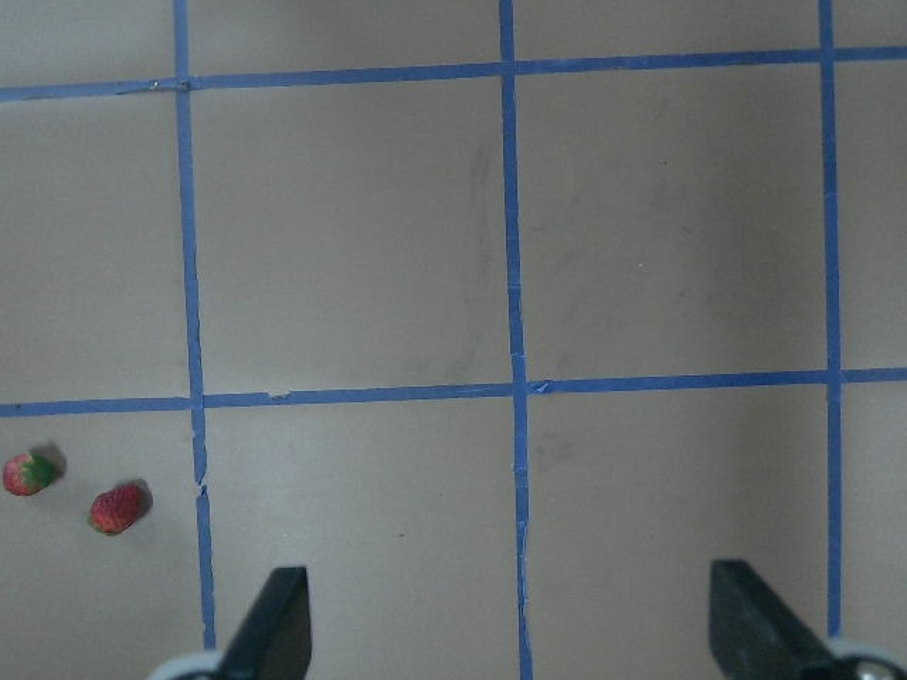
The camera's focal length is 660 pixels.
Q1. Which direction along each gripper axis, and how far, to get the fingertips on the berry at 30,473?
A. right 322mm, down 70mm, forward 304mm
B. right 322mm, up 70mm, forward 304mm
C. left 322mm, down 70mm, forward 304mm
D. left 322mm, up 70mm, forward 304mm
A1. C

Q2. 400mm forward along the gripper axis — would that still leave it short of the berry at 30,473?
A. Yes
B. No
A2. B

